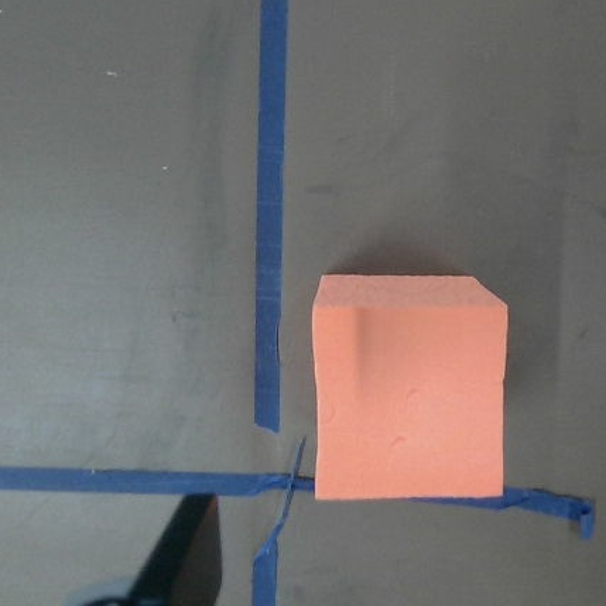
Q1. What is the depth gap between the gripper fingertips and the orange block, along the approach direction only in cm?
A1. 4.2 cm

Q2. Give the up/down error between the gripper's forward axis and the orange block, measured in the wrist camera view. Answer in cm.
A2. up: 3.0 cm

